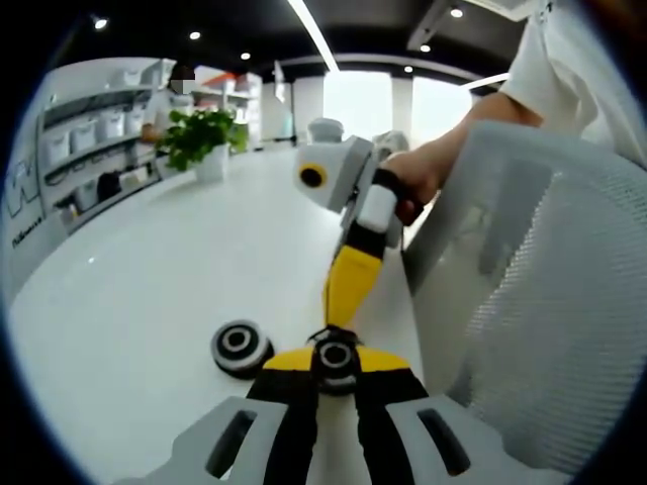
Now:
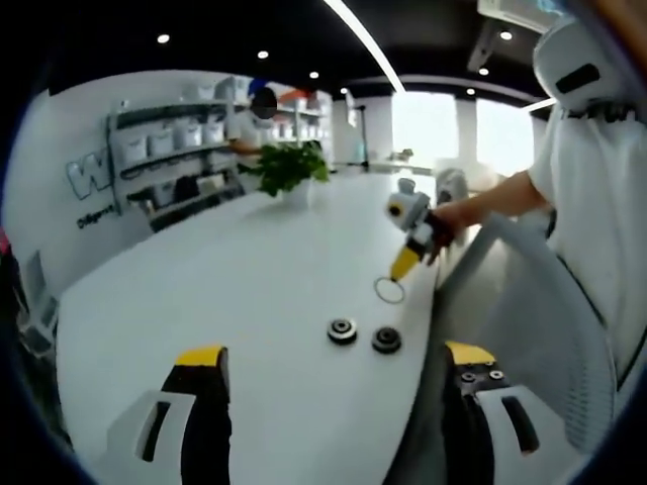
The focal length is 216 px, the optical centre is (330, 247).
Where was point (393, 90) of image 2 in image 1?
[327, 69]
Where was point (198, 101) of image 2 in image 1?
[123, 88]
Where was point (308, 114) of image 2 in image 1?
[237, 97]
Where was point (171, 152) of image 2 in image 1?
[93, 146]
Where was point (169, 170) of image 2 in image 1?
[93, 168]
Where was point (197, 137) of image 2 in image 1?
[120, 127]
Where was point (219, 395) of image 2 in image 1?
on the gripper
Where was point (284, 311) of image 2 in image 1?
[157, 316]
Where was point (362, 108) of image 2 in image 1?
[291, 82]
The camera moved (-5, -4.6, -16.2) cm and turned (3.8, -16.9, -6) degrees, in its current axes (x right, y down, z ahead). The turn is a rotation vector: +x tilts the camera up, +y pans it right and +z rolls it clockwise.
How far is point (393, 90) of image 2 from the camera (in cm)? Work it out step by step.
Match in image 1: (327, 69)
Lens distortion: too large to triangulate
Estimated depth ≈ 394.5 cm
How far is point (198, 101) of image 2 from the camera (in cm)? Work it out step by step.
Match in image 1: (123, 88)
Lens distortion: too large to triangulate
Estimated depth ≈ 156.6 cm
